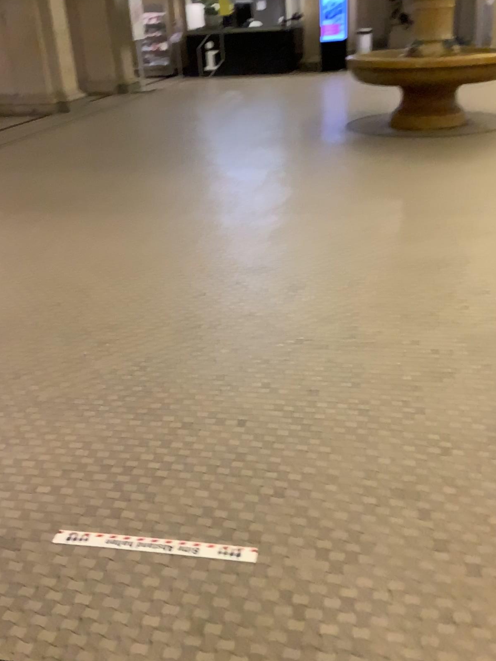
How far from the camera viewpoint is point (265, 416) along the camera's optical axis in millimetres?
2404

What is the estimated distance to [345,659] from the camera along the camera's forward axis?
149 centimetres

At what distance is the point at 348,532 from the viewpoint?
185cm

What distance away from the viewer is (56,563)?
1.81 m

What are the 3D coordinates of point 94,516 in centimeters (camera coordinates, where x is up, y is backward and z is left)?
(-56, -197, 46)

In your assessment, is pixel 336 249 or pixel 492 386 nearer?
pixel 492 386

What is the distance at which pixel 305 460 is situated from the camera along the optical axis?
7.08 ft

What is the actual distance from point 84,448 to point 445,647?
133cm

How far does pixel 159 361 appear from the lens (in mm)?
2843

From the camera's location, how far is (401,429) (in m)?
2.28

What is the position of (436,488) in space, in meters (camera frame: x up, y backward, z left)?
(-0.48, -1.99, -0.57)

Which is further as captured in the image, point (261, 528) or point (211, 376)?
point (211, 376)

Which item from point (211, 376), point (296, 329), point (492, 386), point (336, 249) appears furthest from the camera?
point (336, 249)

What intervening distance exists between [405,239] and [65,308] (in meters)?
2.09

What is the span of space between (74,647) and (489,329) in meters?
2.14

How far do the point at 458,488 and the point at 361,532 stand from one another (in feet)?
1.17

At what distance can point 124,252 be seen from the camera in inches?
164

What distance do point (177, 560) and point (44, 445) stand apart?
30.7 inches

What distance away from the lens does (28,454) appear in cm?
228

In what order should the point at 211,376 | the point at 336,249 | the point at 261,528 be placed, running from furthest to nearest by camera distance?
the point at 336,249
the point at 211,376
the point at 261,528

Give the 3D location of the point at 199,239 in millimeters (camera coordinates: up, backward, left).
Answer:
(596, -4296, 317)

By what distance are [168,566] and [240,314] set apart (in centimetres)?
163
